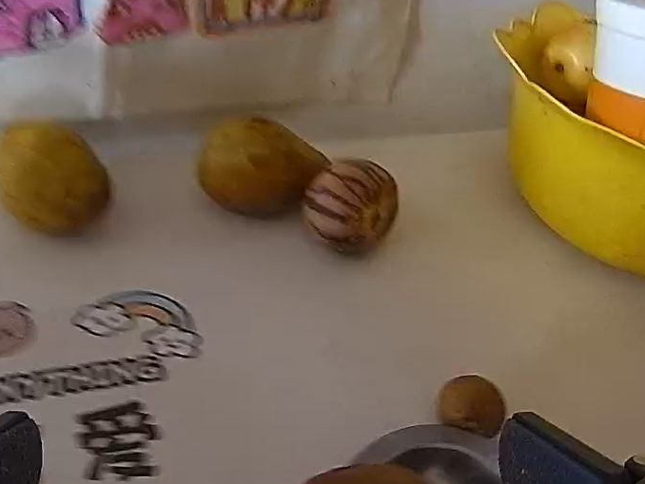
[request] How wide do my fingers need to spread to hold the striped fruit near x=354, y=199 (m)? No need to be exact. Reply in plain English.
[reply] A grasp on the striped fruit near x=354, y=199 requires a jaw opening of about 0.05 m.
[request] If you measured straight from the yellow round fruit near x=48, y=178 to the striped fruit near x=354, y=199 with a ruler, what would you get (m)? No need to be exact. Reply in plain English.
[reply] Measured point to point, the yellow round fruit near x=48, y=178 and the striped fruit near x=354, y=199 are 0.15 m apart.
